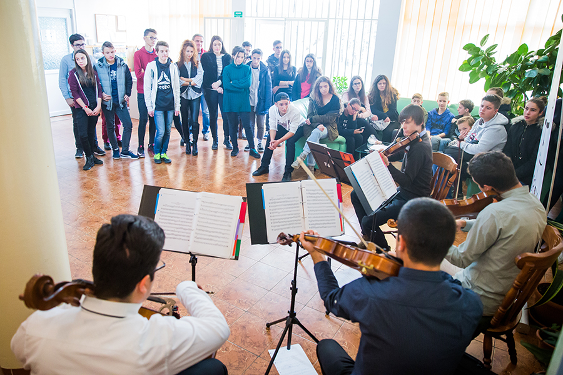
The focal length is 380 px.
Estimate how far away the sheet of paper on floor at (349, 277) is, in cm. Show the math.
Endpoints: (337, 284), (360, 272)
True span ≈ 19.1 cm
Apparent span = sqrt((360 - 337)^2 + (284 - 272)^2) = 26 px
Distance from the camera = focal length * true span / apparent span = 380 * 19.1 / 26 = 279.2 cm
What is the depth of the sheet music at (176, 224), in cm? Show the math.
Endpoints: (178, 190), (169, 250)
True span ≈ 31.0 cm
Apparent span = sqrt((178 - 169)^2 + (250 - 190)^2) = 61 px
Distance from the camera = focal length * true span / apparent span = 380 * 31.0 / 61 = 193.1 cm
